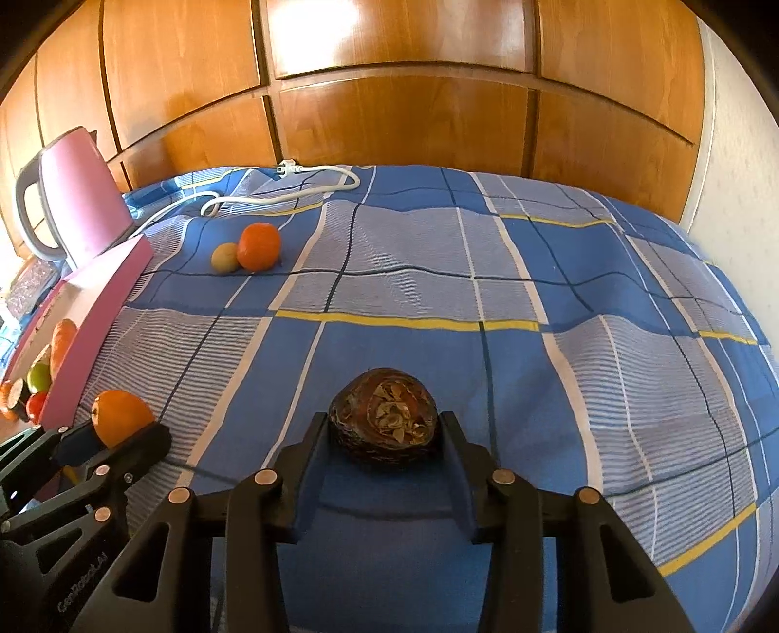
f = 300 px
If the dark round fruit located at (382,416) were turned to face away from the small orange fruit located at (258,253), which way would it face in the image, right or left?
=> Right
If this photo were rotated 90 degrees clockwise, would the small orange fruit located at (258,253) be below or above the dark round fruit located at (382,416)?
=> Above
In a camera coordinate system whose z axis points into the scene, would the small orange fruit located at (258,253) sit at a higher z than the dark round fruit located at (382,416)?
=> Yes
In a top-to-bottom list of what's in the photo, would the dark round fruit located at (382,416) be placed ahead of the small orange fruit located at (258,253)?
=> No
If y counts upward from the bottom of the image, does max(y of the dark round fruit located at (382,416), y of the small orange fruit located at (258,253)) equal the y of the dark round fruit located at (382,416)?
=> No
